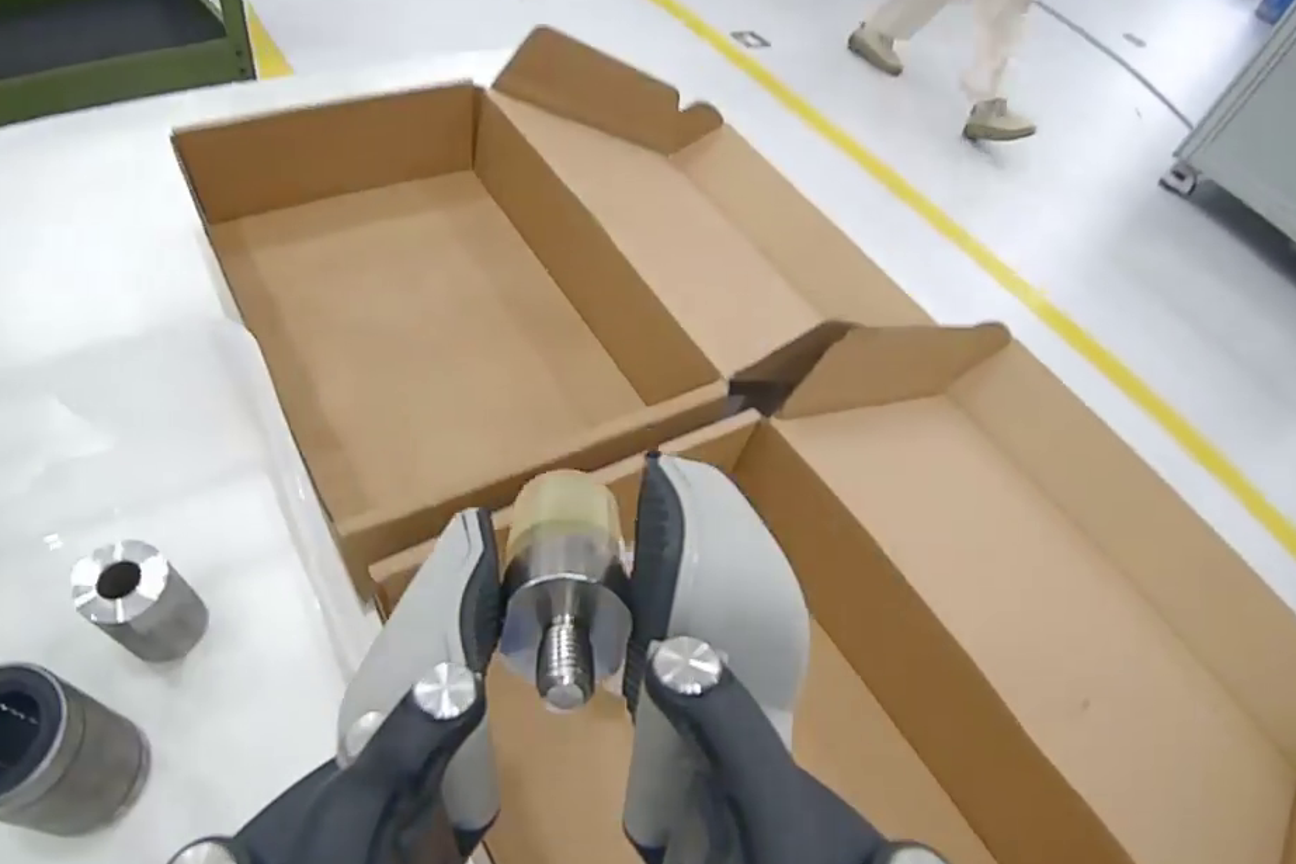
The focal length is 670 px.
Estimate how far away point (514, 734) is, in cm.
31.0
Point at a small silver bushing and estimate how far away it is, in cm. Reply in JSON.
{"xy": [135, 601], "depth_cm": 27.2}
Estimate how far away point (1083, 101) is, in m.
2.320
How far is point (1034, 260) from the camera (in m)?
1.680
